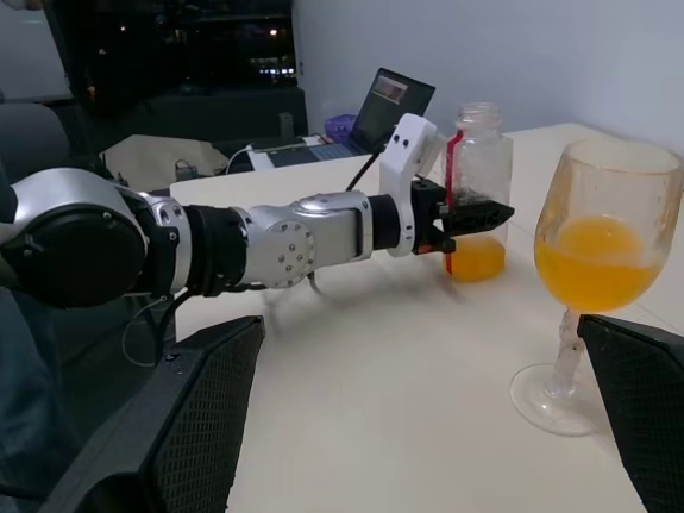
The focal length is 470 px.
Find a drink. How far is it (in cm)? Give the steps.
Location: (592, 268)
Edge pixels: (550, 291), (640, 239)
Size in pixels = √((640 − 550)² + (291 − 239)²) = 104 px
True size ≈ 4.9 cm
Distance = focal length × true size ÷ size in pixels = 470 × 4.9 ÷ 104 = 22.1 cm
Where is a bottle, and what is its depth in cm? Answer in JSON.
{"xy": [479, 155], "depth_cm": 38.8}
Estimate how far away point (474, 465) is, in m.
0.282
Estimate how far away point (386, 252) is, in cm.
49.8
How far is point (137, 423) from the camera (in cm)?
6.2
